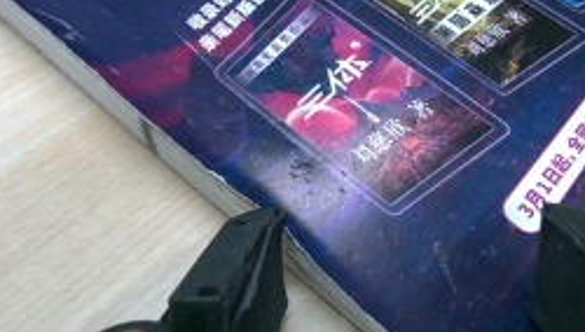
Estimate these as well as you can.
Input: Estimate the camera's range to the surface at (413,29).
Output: 197 mm or so.
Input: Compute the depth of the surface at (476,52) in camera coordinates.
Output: 194 mm or so.
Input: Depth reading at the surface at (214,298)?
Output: Close to 73 mm.
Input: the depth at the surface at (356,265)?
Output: Around 128 mm.
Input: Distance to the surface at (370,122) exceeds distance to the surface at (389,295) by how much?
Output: 51 mm farther.
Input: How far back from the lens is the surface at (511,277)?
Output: The camera is 135 mm from the surface at (511,277).
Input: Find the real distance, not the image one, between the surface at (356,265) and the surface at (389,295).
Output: My estimate is 12 mm.
